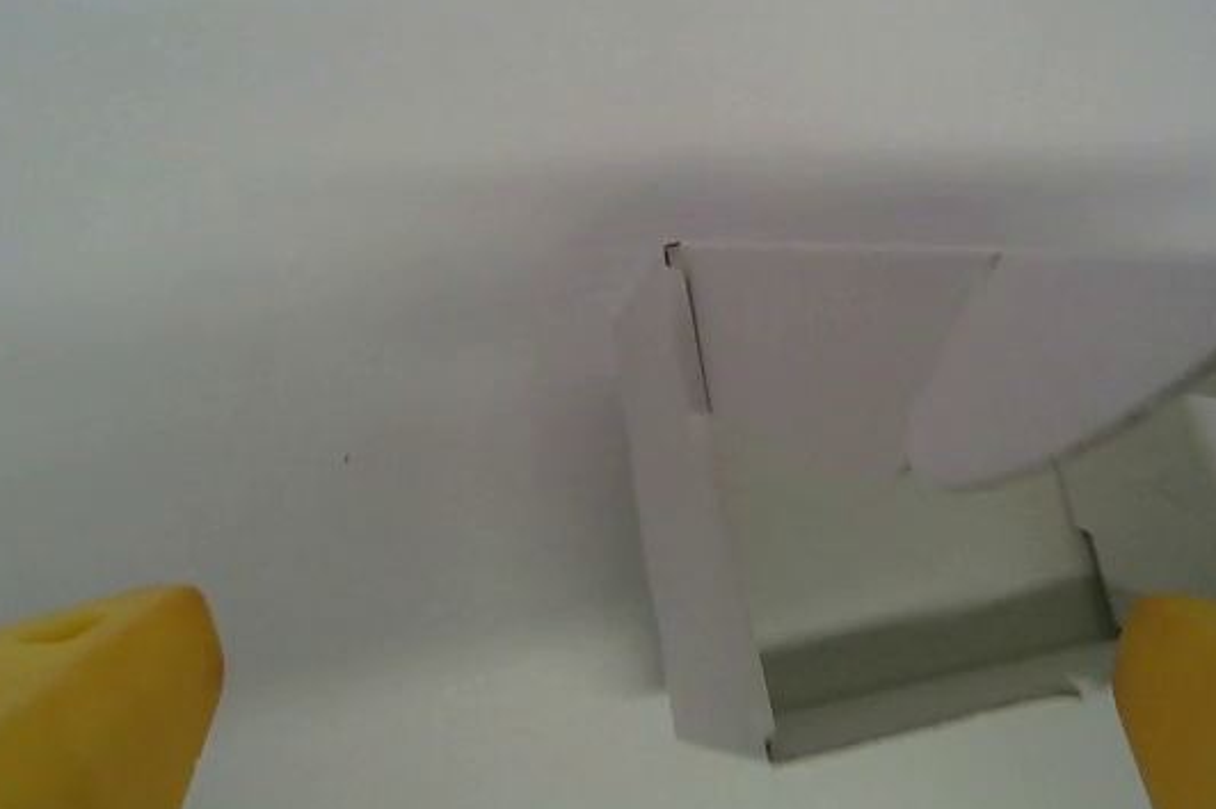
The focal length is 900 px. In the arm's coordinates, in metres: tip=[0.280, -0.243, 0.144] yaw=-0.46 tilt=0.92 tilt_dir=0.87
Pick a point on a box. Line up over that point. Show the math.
Box: at (846, 609)
Going straight down, the gripper lands at: (510, 678)
Gap right in the picture ~ 0.088 m
Gap up in the picture ~ 0.019 m
Picture right, in the arm's axes = (cos(yaw), sin(yaw)) = (cos(-0.46), sin(-0.46)) = (0.896, -0.444)
Picture up, in the arm's axes = (-sin(yaw), cos(yaw)) = (0.444, 0.896)
Move = gap right * picture right + gap up * picture up = 0.088 * (0.896, -0.444) + 0.019 * (0.444, 0.896) = (0.087, -0.022) m
Goal = tip + move = (0.280, -0.243) + (0.087, -0.022) = (0.367, -0.265) m
Distance to move = sqrt(0.087**2 + (-0.022)**2) = 0.090 m
Lined up already (within 0.02 m)? 0.090 >= 0.02, so no
